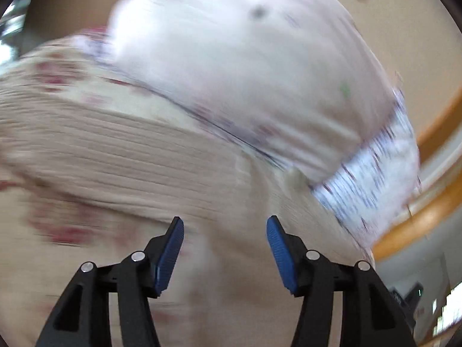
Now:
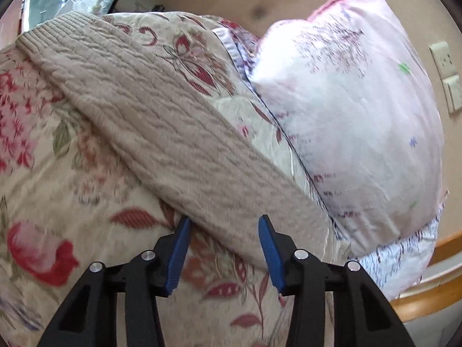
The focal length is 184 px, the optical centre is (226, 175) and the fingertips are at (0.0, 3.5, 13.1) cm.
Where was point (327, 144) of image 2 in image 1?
[179, 70]
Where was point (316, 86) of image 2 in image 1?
[149, 32]
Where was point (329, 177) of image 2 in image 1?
[207, 101]
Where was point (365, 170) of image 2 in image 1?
[240, 72]
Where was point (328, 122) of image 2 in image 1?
[171, 53]
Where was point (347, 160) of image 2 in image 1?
[211, 71]
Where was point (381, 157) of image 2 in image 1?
[250, 49]
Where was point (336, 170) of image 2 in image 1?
[208, 89]
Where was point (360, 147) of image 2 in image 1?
[218, 52]
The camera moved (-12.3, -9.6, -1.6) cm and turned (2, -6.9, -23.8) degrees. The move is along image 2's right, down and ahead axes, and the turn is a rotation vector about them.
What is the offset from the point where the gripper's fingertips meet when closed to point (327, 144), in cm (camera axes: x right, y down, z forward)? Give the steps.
Same point in image 1: (179, 70)
Lens distortion: too large to triangulate
Depth by eye ≈ 24.0 cm
Right of the camera ≈ 15.1 cm
Down from the camera ≈ -4.5 cm
From the fingertips = (right, down, depth) - fingertips = (15.1, -4.5, 24.0) - (0.0, 3.5, 13.1) = (15.1, -8.0, 10.9) cm
If I closed now, would that point be between the fingertips? no
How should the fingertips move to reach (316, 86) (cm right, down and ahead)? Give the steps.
Same point in image 1: (149, 32)
Lens distortion: too large to triangulate
Depth by eye ≈ 21.2 cm
Right of the camera ≈ 12.7 cm
Down from the camera ≈ -12.4 cm
From the fingertips = (right, down, depth) - fingertips = (12.7, -12.4, 21.2) - (0.0, 3.5, 13.1) = (12.7, -15.9, 8.1) cm
If I closed now, would that point be between the fingertips? no
